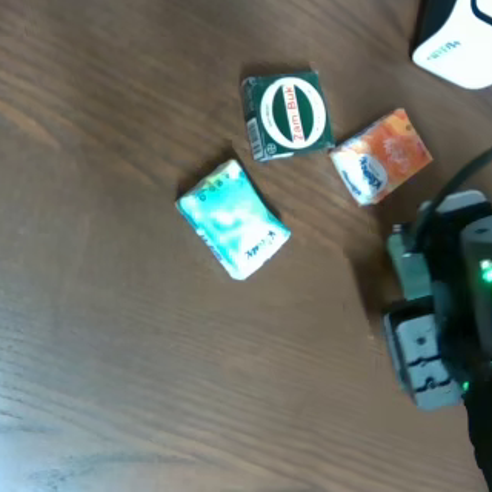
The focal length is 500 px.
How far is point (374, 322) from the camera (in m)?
0.43
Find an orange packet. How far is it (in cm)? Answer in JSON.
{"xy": [382, 156], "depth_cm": 41.4}
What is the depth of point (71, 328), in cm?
35.0
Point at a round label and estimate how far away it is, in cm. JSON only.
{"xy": [292, 106], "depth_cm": 39.2}
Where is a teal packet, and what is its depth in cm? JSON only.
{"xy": [242, 231], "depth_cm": 36.3}
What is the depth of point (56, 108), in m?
0.36
